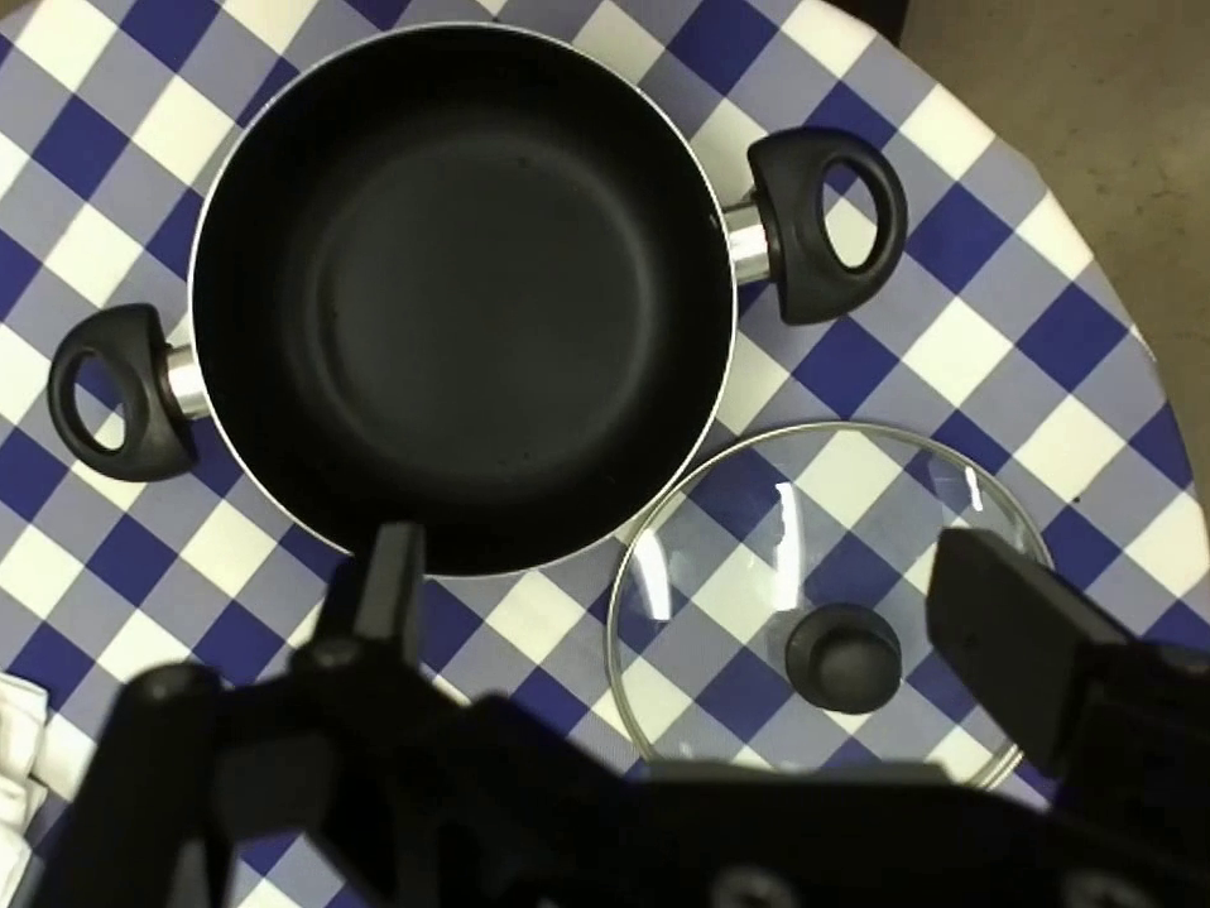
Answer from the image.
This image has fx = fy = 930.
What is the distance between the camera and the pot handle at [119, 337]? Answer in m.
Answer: About 0.43 meters
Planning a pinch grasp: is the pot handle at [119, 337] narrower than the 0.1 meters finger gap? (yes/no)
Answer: Yes
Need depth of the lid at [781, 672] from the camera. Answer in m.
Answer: About 0.53 meters
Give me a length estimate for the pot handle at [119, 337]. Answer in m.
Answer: About 0.08 meters
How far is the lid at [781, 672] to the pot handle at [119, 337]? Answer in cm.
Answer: About 40 centimeters
